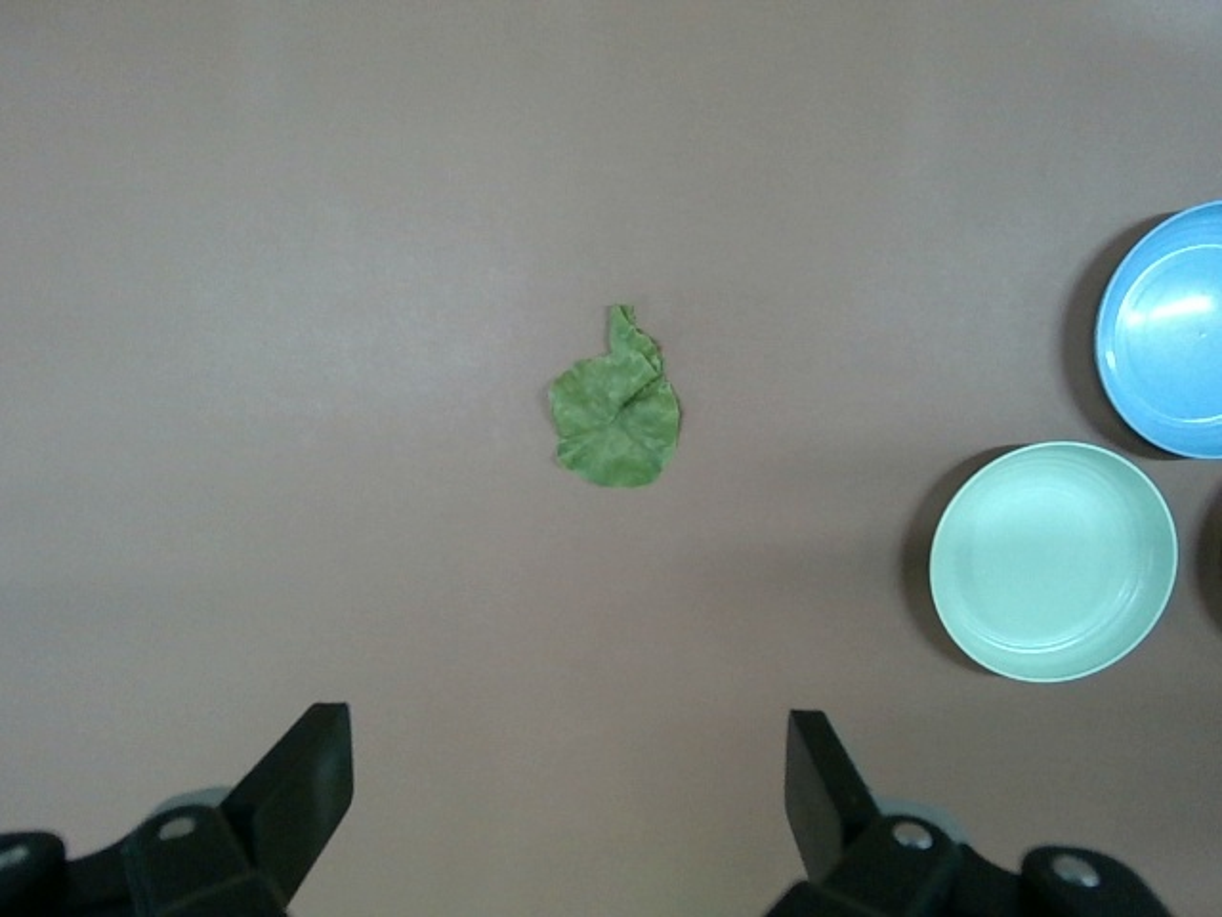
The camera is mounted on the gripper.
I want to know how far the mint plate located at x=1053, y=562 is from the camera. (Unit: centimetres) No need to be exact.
61

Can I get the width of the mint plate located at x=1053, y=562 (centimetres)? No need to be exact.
20

